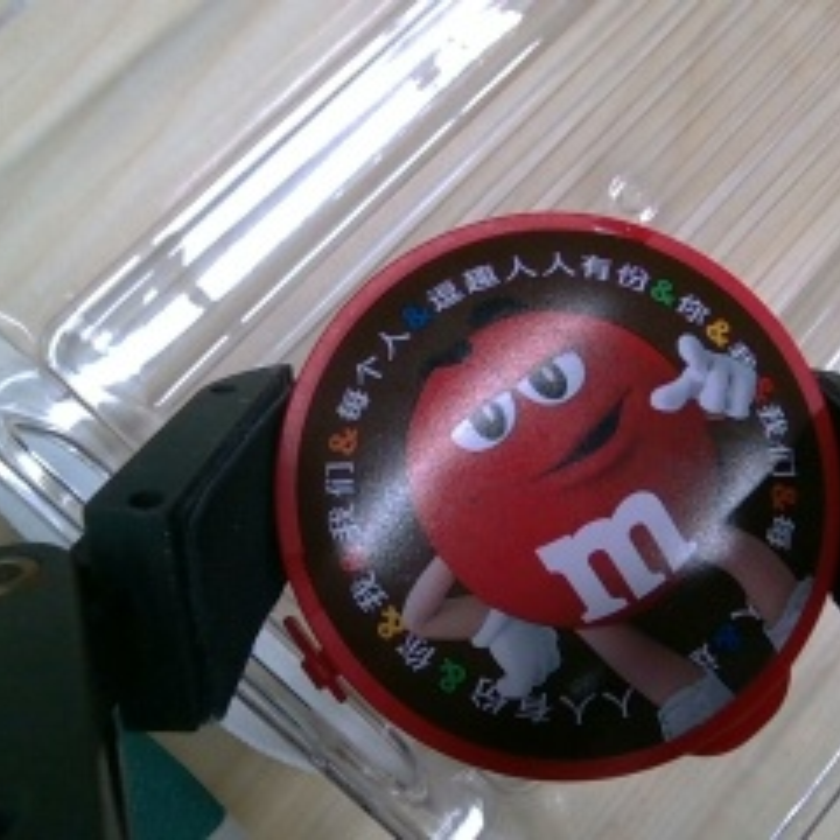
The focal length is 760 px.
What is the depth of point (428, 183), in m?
0.190
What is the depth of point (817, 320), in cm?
19.9
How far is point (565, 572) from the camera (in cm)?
7.8
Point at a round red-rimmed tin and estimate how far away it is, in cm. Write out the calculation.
Pixel: (561, 484)
Edge pixels: (560, 215), (560, 778)
Apparent size = 778 - 215 = 563 px
True size ≈ 5.9 cm
Depth = focal length × true size / apparent size = 760 × 5.9 / 563 = 8.0 cm
